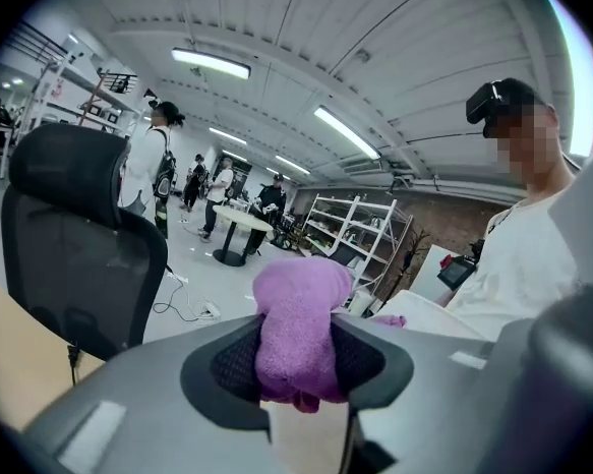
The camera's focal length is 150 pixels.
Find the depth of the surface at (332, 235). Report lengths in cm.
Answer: The surface at (332, 235) sits about 345.5 centimetres away.
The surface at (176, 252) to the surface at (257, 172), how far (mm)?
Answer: My estimate is 4044 millimetres.
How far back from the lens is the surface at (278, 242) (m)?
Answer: Estimated at 4.624 metres.
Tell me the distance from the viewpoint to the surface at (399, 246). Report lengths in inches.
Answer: I'd say 94.3 inches.
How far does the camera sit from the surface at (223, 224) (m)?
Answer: Close to 3.960 metres.
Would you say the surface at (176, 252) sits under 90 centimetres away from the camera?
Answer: No
